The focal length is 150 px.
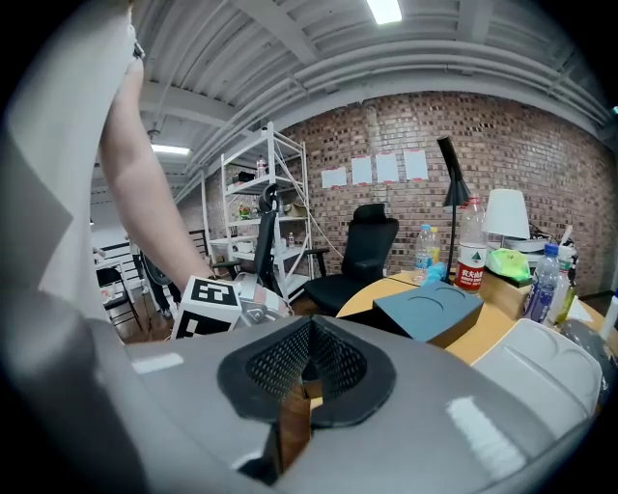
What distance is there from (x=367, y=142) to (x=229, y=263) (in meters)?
1.689

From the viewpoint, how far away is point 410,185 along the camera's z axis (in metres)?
1.127

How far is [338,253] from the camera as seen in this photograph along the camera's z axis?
5.505ft

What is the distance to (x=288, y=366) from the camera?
0.252ft

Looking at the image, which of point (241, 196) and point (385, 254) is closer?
point (385, 254)

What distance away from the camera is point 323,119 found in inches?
54.26

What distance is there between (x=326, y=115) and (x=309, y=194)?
3.208 ft

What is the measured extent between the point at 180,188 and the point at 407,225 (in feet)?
19.747

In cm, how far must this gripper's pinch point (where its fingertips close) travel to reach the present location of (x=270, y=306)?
9.8

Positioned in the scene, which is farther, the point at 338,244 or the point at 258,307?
the point at 338,244

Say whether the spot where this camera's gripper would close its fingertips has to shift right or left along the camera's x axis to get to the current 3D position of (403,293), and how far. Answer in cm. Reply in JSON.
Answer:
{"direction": "right", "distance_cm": 23.0}

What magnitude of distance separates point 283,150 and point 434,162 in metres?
1.522

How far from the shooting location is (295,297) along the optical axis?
1.638m

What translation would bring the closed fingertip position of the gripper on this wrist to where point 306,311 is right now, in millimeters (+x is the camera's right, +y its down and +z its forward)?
(-34, 646, 1378)

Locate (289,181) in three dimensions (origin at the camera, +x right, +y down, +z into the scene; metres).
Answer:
(-0.222, -0.673, 1.447)

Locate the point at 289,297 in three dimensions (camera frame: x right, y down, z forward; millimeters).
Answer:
(-242, 590, 1602)

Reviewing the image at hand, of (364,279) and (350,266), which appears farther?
(350,266)

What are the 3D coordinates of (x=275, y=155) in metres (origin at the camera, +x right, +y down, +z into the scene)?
(-0.321, -0.835, 1.206)

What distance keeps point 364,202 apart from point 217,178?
9.708 feet

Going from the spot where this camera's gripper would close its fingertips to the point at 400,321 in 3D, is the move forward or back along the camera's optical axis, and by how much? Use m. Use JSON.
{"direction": "forward", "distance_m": 0.115}

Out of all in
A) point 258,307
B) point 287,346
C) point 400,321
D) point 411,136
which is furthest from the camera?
point 411,136

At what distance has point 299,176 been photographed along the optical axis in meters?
1.683

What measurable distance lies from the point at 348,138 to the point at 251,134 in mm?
1626

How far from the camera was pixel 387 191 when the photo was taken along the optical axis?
125.4 cm

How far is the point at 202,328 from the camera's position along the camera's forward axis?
11.7cm

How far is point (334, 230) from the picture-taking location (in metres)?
1.642

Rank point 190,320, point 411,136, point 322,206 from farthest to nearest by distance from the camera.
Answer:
point 322,206 → point 411,136 → point 190,320
